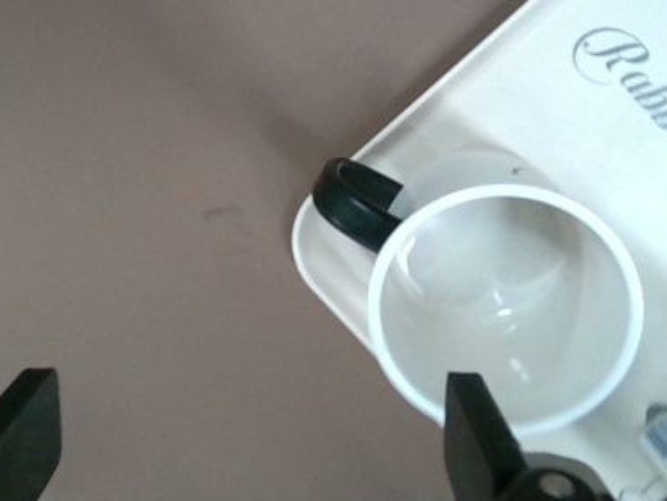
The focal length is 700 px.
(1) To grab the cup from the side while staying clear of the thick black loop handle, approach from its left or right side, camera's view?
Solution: right
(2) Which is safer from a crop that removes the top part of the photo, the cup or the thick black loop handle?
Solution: the cup
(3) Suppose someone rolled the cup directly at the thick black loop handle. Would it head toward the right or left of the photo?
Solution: left
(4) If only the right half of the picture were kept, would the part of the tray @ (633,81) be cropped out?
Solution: no
